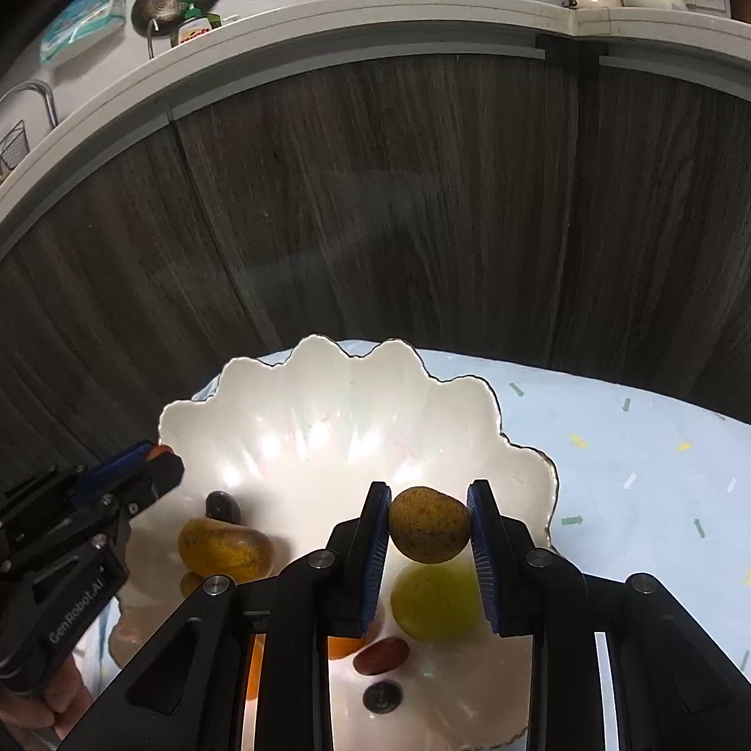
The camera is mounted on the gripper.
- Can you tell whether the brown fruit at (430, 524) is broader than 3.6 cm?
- No
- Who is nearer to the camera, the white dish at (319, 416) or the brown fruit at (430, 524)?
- The brown fruit
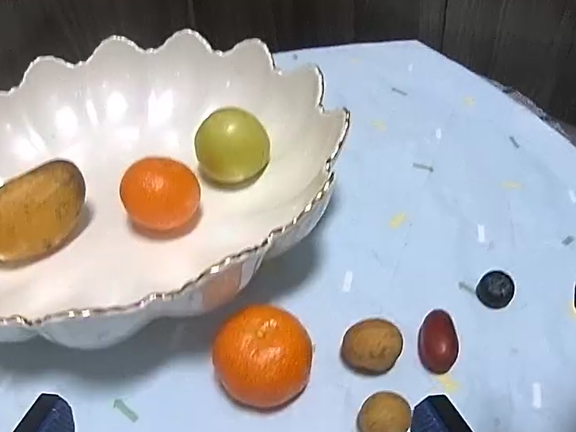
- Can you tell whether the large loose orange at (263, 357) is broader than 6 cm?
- No
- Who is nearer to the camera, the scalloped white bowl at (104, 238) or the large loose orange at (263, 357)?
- The large loose orange
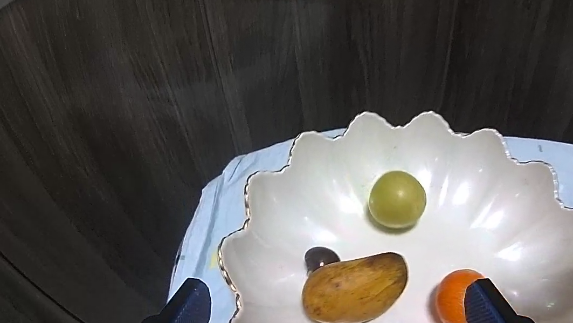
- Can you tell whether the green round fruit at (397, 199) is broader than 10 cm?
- No
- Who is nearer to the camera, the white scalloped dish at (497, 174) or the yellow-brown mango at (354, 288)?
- The yellow-brown mango
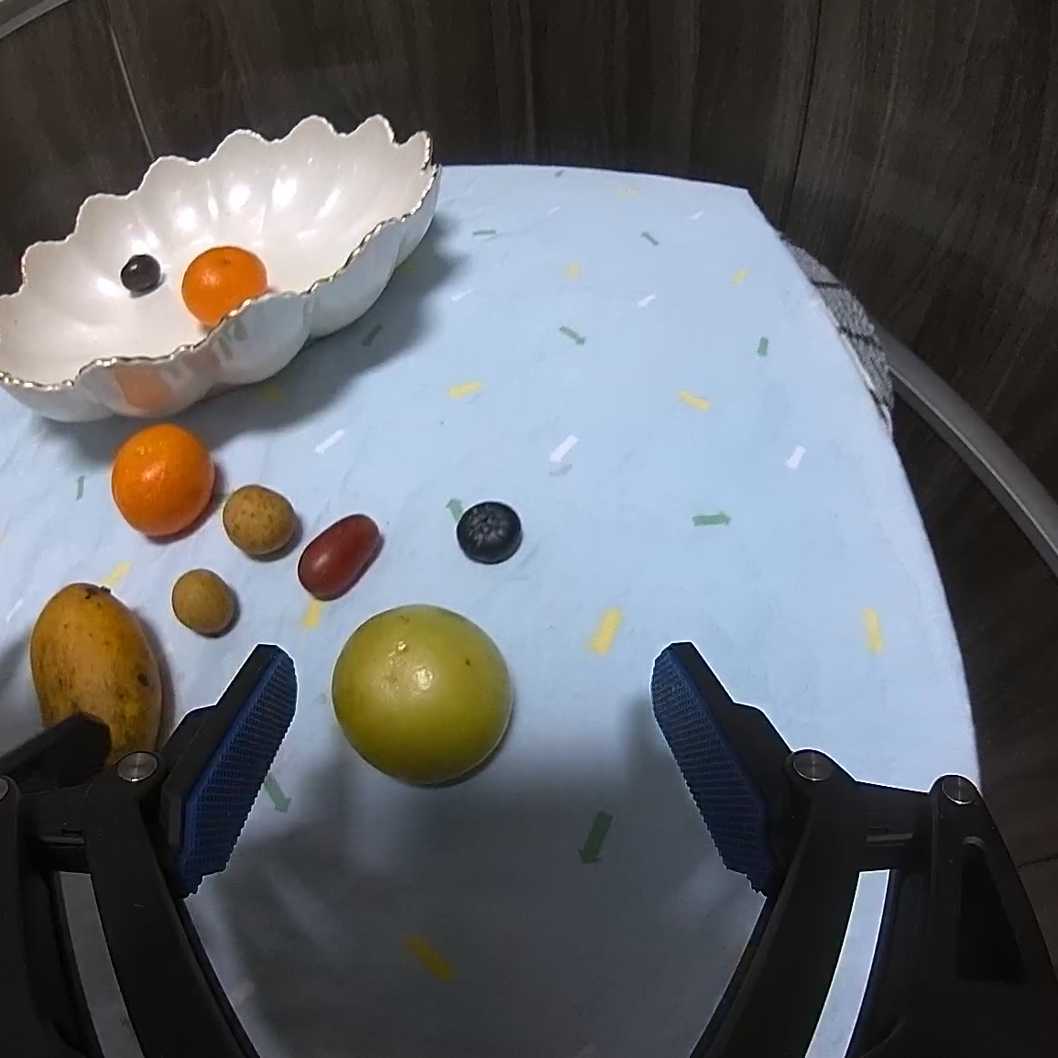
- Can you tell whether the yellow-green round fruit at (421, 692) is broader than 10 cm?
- No
